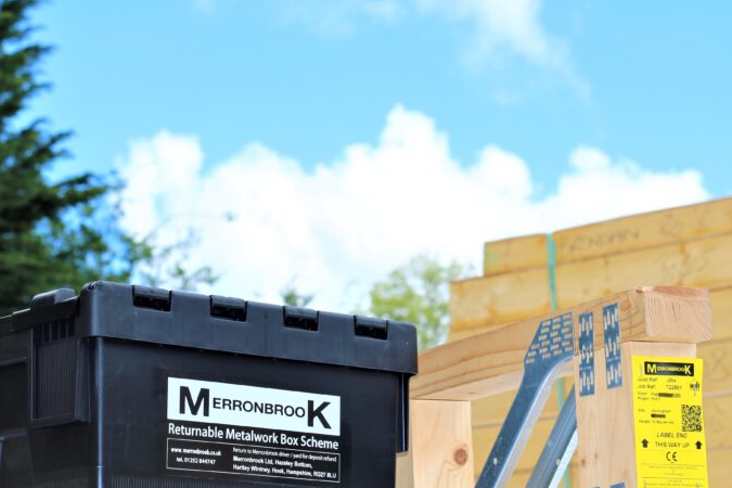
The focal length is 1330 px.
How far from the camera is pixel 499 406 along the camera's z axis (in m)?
6.90

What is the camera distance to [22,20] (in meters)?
21.0

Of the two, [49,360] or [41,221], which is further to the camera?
[41,221]

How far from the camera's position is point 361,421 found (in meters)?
2.72

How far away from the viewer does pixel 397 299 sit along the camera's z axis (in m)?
45.4

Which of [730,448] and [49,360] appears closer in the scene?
[49,360]

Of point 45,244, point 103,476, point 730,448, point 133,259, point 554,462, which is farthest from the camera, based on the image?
point 133,259

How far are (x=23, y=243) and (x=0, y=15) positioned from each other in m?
4.02

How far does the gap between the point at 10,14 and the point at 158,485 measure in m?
19.0

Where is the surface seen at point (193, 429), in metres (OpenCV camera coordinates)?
(-0.32, 0.34, 2.46)

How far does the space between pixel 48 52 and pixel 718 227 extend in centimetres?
1612

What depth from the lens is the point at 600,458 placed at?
2.50 meters

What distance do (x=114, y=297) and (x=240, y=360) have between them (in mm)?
291

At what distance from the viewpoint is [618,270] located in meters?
6.61

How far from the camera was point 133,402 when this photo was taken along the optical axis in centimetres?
239

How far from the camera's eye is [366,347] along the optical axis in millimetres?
2754

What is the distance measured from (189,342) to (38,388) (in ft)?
0.97

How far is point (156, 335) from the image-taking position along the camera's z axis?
2.43 metres

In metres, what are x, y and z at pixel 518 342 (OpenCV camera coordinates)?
(0.32, 0.21, 2.83)

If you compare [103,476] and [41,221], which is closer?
[103,476]

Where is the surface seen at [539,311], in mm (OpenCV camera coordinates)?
(899, 352, 6946)

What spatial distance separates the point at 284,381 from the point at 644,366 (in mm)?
689

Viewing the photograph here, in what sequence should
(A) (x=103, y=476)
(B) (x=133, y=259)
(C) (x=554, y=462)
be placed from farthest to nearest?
(B) (x=133, y=259) → (C) (x=554, y=462) → (A) (x=103, y=476)
